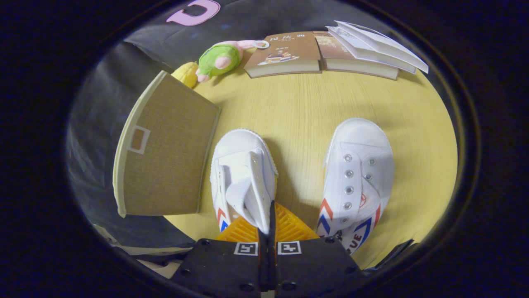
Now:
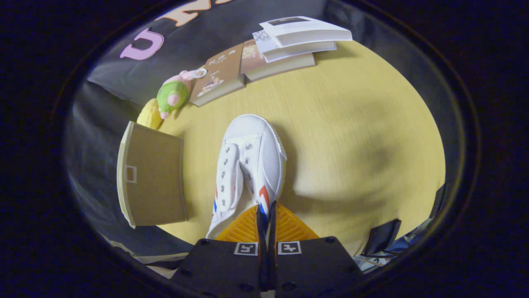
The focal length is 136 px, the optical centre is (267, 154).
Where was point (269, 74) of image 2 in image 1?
[351, 70]
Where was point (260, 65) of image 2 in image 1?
[345, 57]
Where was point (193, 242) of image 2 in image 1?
[195, 239]
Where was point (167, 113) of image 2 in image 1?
[207, 76]
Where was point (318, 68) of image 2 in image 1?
[398, 84]
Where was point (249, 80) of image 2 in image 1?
[326, 67]
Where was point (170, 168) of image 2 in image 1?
[195, 143]
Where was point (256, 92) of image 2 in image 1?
[336, 82]
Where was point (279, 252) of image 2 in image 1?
on the gripper
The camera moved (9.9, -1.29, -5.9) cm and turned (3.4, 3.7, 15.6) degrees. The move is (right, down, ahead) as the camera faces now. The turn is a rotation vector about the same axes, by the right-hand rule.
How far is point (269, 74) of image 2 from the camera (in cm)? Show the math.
Match in image 1: (351, 70)
Lens distortion: too large to triangulate
Depth by eye ≈ 26.6 cm
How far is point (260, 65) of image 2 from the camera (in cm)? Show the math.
Match in image 1: (345, 57)
Lens distortion: too large to triangulate
Depth by eye ≈ 24.4 cm
